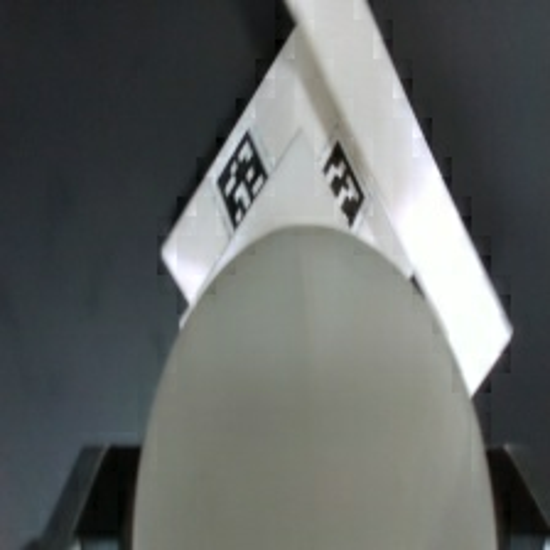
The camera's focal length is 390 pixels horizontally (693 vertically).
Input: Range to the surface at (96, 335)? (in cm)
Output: Roughly 19.3 centimeters.
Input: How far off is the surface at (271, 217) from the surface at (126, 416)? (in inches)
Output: Close to 4.7 inches.
